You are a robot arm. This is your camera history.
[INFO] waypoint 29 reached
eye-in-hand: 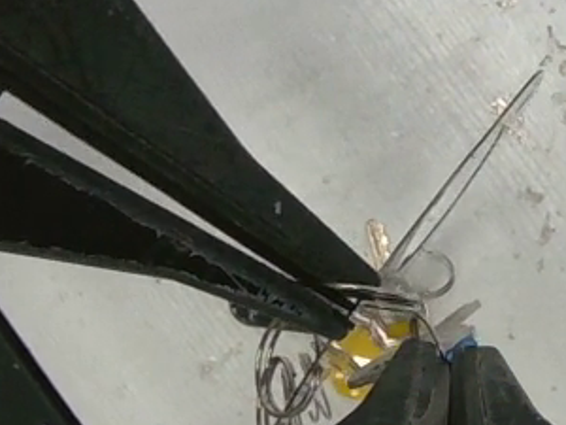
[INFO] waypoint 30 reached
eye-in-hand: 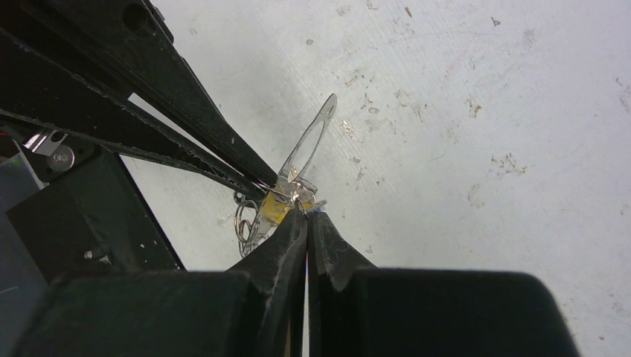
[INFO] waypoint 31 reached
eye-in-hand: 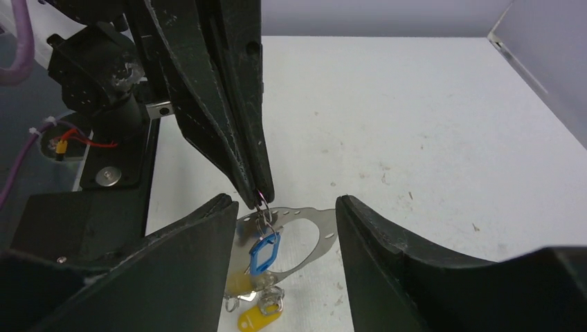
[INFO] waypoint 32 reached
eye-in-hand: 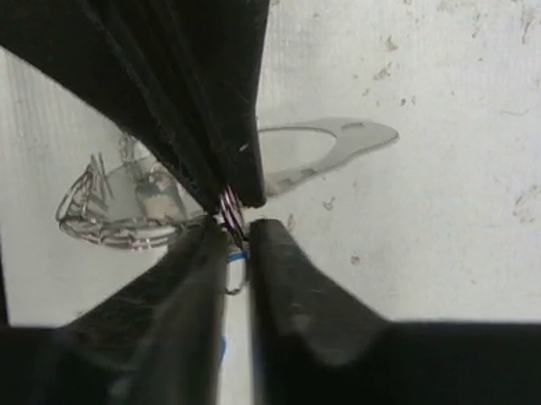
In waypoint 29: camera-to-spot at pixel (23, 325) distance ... 0.382 m
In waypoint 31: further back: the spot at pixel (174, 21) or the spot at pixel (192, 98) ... The spot at pixel (192, 98)
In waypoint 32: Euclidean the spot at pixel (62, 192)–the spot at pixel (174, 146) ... 0.219 m
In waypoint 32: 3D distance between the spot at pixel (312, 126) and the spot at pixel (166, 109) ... 0.230 m
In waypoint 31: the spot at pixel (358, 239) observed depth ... 0.106 m
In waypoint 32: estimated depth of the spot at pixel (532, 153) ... 0.359 m
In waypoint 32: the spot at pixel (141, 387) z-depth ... 0.064 m
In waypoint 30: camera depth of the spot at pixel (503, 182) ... 0.337 m
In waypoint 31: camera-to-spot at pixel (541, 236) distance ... 0.401 m
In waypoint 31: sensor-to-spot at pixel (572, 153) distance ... 0.499 m
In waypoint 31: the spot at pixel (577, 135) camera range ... 0.535 m
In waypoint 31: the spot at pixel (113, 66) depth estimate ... 0.323 m
